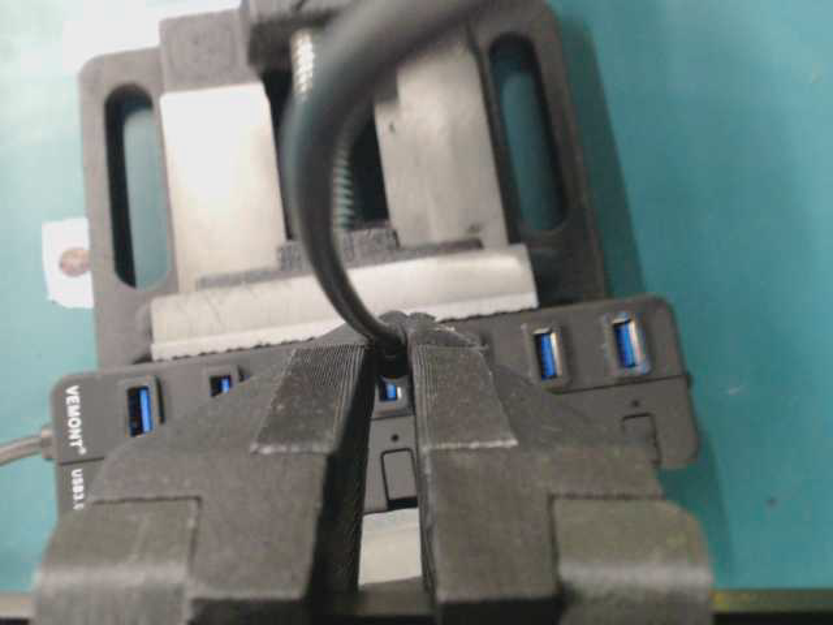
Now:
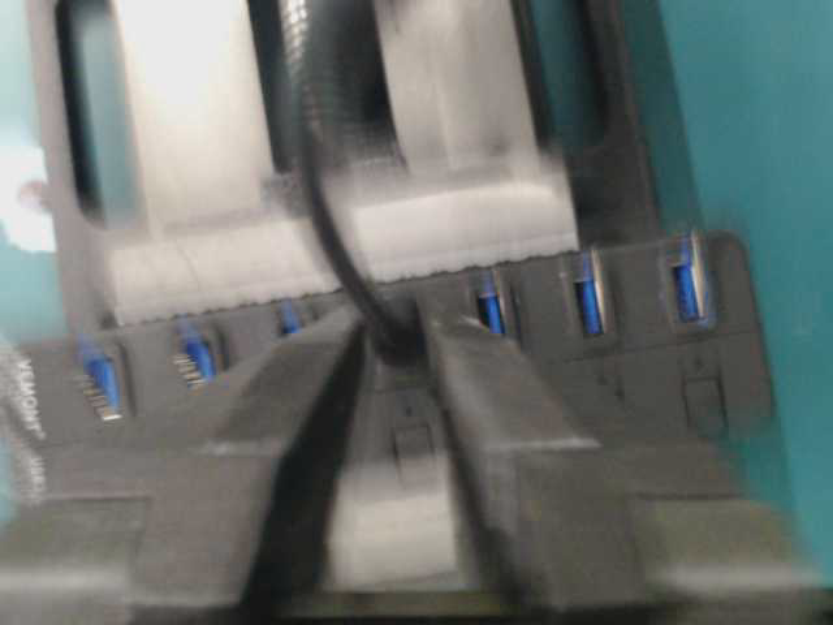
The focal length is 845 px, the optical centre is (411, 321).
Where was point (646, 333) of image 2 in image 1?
[592, 377]
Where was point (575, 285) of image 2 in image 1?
[534, 336]
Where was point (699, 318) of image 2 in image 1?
[635, 365]
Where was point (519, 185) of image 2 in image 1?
[489, 254]
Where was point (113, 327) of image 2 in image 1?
[148, 361]
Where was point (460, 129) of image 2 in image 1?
[441, 210]
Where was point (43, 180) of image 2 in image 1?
[84, 246]
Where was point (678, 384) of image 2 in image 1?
[619, 419]
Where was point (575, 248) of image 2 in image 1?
[534, 305]
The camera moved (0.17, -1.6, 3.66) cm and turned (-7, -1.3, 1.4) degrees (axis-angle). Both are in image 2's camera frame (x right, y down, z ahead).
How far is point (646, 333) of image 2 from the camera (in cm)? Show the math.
In image 1: (592, 377)
Lens distortion: small
With the camera's turn undone = (592, 377) rotated by (7, 1.3, -1.4) degrees = (612, 269)
Shift in y = 269 - 333 = -64 px
Pixels from centre = 269 - 321 = -52 px
Depth = (focal length * move down - pixels from centre * move ahead) / shift = (845 * (-1.6) - (-52) * 3.66) / (-64) = (-1352 - (-190.32)) / (-64) = -1161.68 / (-64) = 18.2 cm
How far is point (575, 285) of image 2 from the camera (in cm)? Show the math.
In image 1: (534, 336)
Lens distortion: small
With the camera's turn undone = (534, 336) rotated by (7, 1.3, -1.4) degrees = (553, 229)
Shift in y = 229 - 285 = -56 px
Pixels from centre = 229 - 321 = -92 px
Depth = (focal length * move down - pixels from centre * move ahead) / shift = (845 * (-1.6) - (-92) * 3.66) / (-56) = (-1352 - (-336.72)) / (-56) = -1015.28 / (-56) = 18.1 cm
